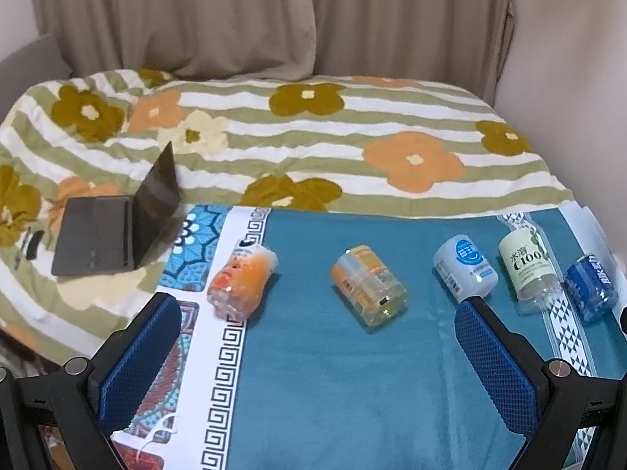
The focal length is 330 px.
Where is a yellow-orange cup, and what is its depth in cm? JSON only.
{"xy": [367, 285], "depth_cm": 34.1}
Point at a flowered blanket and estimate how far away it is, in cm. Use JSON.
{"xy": [322, 131], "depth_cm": 99.0}
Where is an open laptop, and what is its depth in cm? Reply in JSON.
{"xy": [118, 223], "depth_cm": 72.0}
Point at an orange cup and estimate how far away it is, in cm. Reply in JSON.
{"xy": [241, 278], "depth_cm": 34.2}
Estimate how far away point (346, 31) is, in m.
1.28
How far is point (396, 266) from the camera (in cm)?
42.6
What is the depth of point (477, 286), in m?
0.34
